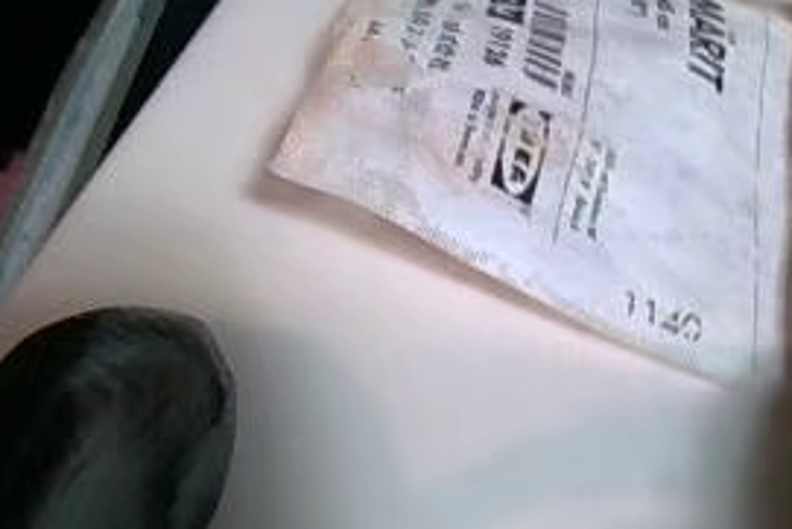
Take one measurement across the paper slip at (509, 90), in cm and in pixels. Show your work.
Actual size: about 5.8 cm
Endpoints: (344, 14), (787, 218)
Apparent size = sqrt((787 - 344)^2 + (218 - 14)^2) = 488 px
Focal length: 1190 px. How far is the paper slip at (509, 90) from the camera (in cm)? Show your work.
Depth = focal length * actual size / apparent size = 1190 * 5.8 / 488 = 14.1 cm
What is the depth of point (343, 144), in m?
0.13
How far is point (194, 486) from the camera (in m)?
0.09
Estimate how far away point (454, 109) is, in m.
0.13
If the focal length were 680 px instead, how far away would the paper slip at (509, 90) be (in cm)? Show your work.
Depth = focal length * actual size / apparent size = 680 * 5.8 / 488 = 8.1 cm
